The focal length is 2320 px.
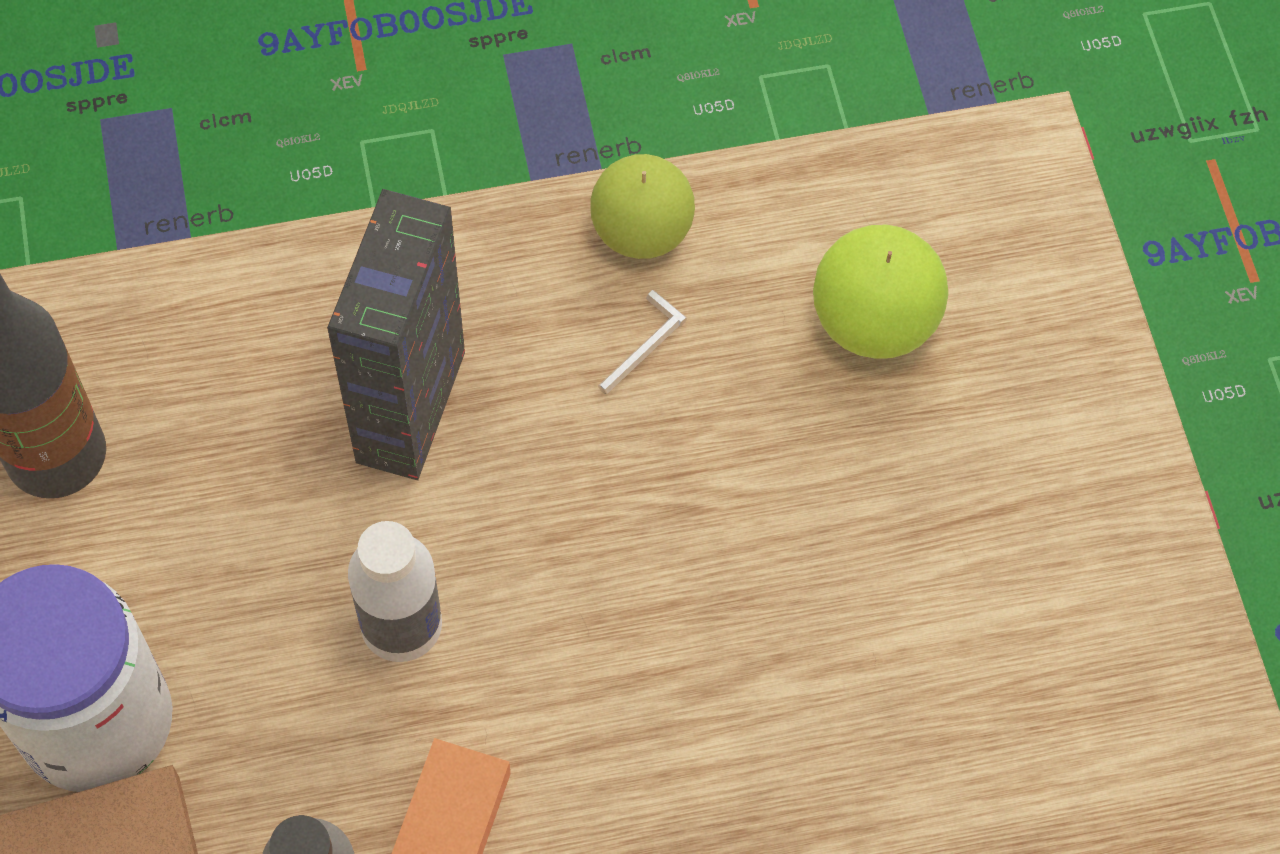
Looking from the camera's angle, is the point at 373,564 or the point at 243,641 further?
the point at 243,641

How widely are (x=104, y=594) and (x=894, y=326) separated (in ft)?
1.56

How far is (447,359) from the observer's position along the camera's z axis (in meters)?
1.35

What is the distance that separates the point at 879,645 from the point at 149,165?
1113 mm

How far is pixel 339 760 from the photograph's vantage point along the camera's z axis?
1292mm

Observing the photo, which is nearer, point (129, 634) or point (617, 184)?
point (129, 634)

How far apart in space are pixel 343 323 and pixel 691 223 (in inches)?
11.06

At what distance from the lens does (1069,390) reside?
4.598 feet

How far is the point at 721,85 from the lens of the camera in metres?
2.24

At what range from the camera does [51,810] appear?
1250 millimetres

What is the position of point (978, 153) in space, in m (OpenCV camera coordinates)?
(0.215, -0.174, 1.472)

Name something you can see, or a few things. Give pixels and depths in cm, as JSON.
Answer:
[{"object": "hex key", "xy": [648, 344], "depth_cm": 140.0}, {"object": "bottle", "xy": [395, 593], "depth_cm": 123.7}]

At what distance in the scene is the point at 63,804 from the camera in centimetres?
125.1

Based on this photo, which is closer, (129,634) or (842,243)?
(129,634)

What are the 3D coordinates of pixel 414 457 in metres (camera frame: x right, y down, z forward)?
(-0.130, 0.018, 1.335)

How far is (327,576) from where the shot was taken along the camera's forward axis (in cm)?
133.9

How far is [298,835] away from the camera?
1.15m

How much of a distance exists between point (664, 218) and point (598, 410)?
4.79 inches
